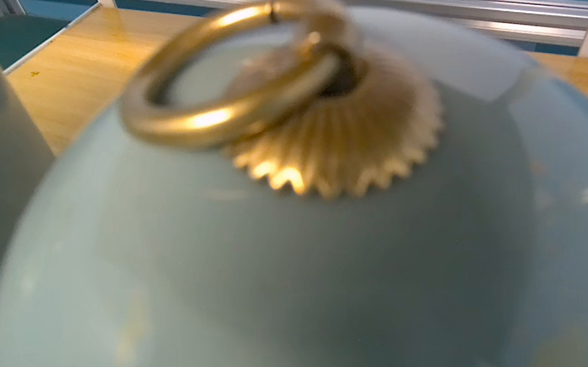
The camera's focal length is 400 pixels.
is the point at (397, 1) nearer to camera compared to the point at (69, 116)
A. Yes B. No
B
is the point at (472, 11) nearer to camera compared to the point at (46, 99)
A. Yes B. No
B
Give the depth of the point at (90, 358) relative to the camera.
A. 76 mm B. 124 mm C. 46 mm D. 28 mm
A
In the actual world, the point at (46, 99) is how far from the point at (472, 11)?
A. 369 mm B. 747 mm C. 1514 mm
A
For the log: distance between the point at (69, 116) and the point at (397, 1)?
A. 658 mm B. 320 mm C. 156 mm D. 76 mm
B
